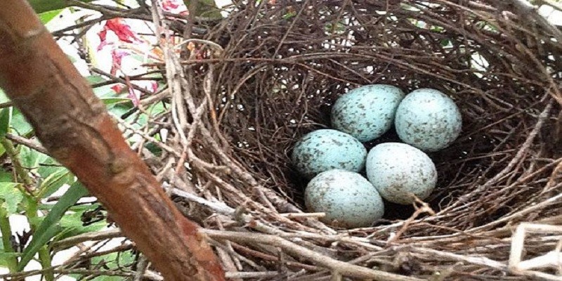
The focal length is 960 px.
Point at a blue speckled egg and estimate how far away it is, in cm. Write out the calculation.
Position in the image: (343, 199)
Edge pixels: (306, 187), (383, 211)
Apparent size = √((383 − 306)² + (211 − 187)²) = 81 px
True size ≈ 2.6 cm
Depth = focal length × true size / apparent size = 960 × 2.6 / 81 = 30.8 cm
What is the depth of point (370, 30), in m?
0.36
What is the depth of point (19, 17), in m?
0.16
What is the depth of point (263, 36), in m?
0.34
